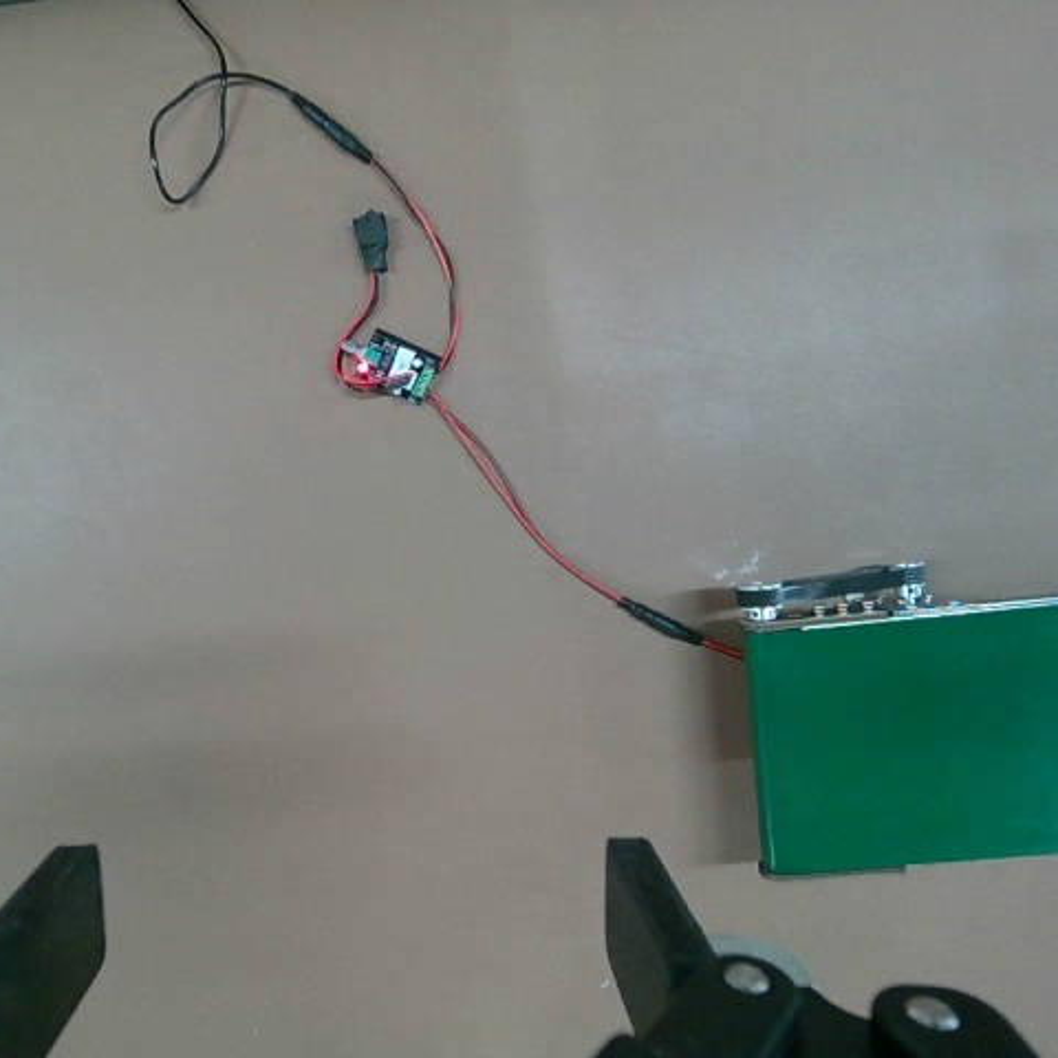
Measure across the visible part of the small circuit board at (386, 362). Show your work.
Real size ≈ 5.0 cm
Endpoints: (362, 351), (430, 382)
Size in the image = √((430 − 362)² + (382 − 351)²) = 75 px
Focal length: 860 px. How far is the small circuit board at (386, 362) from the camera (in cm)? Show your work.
Distance = focal length × real size / size in the image = 860 × 5.0 / 75 = 57.3 cm
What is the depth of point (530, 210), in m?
0.564
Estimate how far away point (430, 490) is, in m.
0.578
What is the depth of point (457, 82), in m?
0.562
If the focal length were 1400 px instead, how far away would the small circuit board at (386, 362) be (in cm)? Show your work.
Distance = focal length × real size / size in the image = 1400 × 5.0 / 75 = 93.3 cm
